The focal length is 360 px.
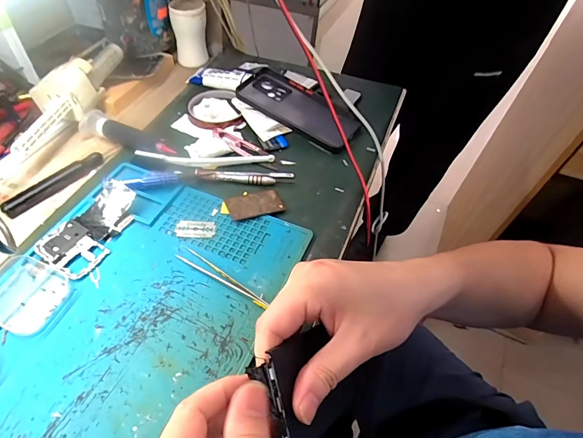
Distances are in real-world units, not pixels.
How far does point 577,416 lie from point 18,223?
1.427m

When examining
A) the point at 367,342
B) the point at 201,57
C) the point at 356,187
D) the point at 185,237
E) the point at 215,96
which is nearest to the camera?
the point at 367,342

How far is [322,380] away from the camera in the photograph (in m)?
0.204

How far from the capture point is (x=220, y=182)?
41.5 cm

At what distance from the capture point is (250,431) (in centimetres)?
16.0

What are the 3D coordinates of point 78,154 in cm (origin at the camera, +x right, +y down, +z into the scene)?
(-27.3, -8.1, 43.7)

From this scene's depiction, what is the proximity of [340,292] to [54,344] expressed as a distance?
0.244m

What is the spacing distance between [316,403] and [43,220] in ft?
1.148

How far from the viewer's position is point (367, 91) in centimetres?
56.1

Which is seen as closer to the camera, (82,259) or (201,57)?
(82,259)

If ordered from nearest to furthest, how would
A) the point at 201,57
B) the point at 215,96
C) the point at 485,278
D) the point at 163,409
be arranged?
the point at 163,409 → the point at 485,278 → the point at 215,96 → the point at 201,57

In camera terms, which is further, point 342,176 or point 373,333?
point 342,176

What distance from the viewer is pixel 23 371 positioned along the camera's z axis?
25.5 centimetres

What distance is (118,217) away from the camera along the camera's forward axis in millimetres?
359

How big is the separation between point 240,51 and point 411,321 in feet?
1.814

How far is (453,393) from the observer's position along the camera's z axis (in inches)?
20.50

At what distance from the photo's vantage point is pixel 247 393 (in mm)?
170

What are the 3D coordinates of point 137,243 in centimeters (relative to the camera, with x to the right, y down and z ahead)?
(-15.9, 2.5, 34.9)

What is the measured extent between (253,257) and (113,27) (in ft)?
1.455

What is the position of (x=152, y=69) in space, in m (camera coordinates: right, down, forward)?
(-0.216, -0.226, 0.550)

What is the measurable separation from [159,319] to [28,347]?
10.9cm

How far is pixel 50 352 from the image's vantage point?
0.878 feet

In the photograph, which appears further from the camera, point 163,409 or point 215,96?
point 215,96
